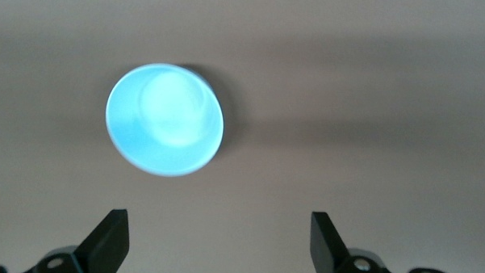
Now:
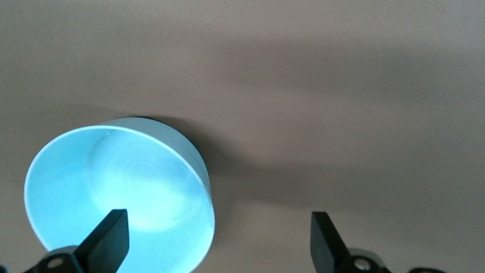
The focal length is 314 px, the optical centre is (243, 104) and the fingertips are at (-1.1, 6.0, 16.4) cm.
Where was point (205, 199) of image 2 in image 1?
[218, 117]
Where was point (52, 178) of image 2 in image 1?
[120, 105]
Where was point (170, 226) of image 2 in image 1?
[195, 141]
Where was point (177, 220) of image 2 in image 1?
[199, 136]
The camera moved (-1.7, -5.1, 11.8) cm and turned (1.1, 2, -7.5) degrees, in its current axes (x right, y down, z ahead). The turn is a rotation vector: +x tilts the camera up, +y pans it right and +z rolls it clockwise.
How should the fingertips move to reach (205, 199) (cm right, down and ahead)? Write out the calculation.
Same point in image 1: (218, 117)
Lens distortion: small
Without the rotation = (218, 117) rotated by (-1.1, -2, 7.5) degrees = (205, 119)
Disparity in y = 119 - 199 = -80 px
Pixels from centre = 119 - 104 = 15 px
Depth = (focal length × move down - pixels from centre × move ahead) / disparity = (314 × (-5.1) - 15 × 11.8) / (-80) = (-1601.4 - 177) / (-80) = -1778.4 / (-80) = 22.2 cm
Right of the camera = (x - centre x) × depth / focal length = (205 - 243) × 22.2 / 314 = -2.7 cm
Down from the camera = (y - centre y) × depth / focal length = (199 - 104) × 22.2 / 314 = 6.7 cm
Offset = (right, down, depth) - fingertips = (-2.7, 6.7, 22.2) - (-1.1, 6.0, 16.4) = (-1.6, 0.7, 5.8) cm
Between the fingers? no
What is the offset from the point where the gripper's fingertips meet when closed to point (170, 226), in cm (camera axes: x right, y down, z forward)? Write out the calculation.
Same point in image 1: (195, 141)
Lens distortion: small
Without the rotation = (195, 141) rotated by (-1.1, -2, 7.5) degrees = (179, 140)
Disparity in y = 140 - 226 = -86 px
Pixels from centre = 140 - 104 = 36 px
Depth = (focal length × move down - pixels from centre × move ahead) / disparity = (314 × (-5.1) - 36 × 11.8) / (-86) = (-1601.4 - 424.8) / (-86) = -2026.2 / (-86) = 23.6 cm
Right of the camera = (x - centre x) × depth / focal length = (170 - 243) × 23.6 / 314 = -5.5 cm
Down from the camera = (y - centre y) × depth / focal length = (226 - 104) × 23.6 / 314 = 9.2 cm
Offset = (right, down, depth) - fingertips = (-5.5, 9.2, 23.6) - (-1.1, 6.0, 16.4) = (-4.4, 3.2, 7.2) cm
Between the fingers? no
